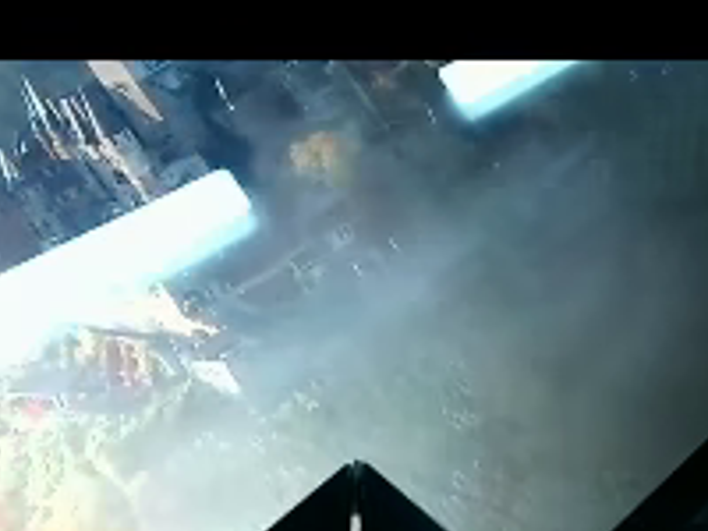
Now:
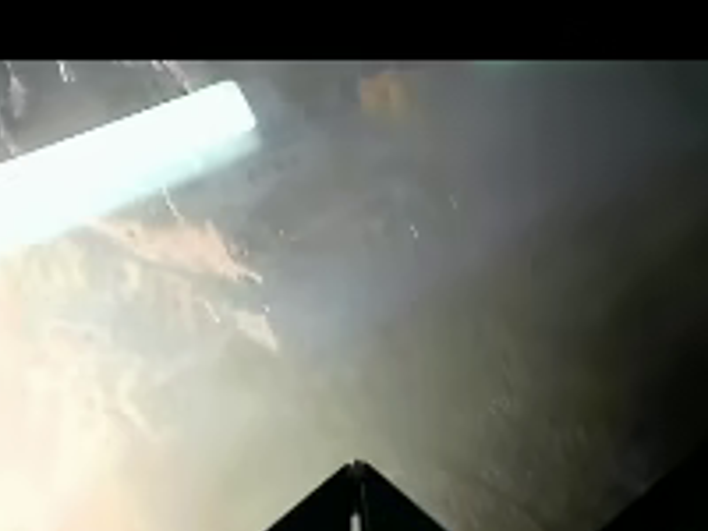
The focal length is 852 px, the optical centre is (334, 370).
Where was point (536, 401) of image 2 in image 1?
[493, 457]
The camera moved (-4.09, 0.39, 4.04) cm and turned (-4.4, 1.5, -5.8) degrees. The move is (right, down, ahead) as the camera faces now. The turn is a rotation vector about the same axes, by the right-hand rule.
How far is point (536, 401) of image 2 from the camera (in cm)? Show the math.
Match in image 1: (493, 457)
Lens distortion: small
Corrected for the turn = (493, 457) rotated by (4.4, -1.5, 5.8) degrees = (463, 405)
Disparity in x = 463 - 536 = -73 px
Pixels from centre = 463 - 334 = 129 px
Depth = (focal length · move right - pixels from centre · move ahead) / disparity = (852 · (-4.09) - 129 · 4.04) / (-73) = (-3484.68 - 521.16) / (-73) = -4005.84 / (-73) = 54.9 cm
